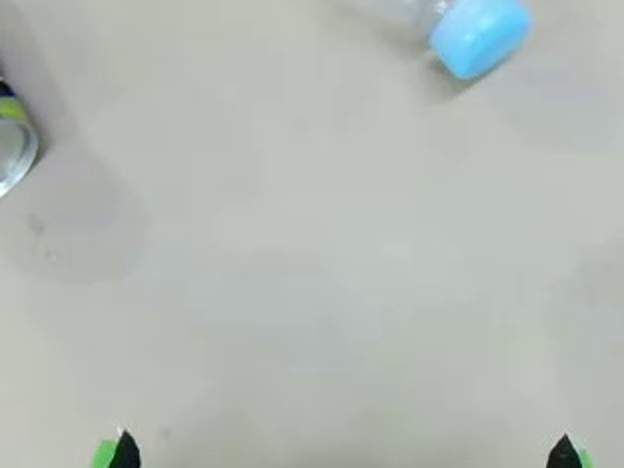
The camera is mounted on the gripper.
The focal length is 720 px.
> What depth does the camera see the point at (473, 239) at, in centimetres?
23.9 centimetres
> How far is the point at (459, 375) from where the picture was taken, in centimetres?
23.3 centimetres
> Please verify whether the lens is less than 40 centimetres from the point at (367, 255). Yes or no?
Yes
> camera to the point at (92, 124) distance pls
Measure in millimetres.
262 millimetres
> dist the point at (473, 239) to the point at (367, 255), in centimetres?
3.6 centimetres
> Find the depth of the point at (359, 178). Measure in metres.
0.247 metres
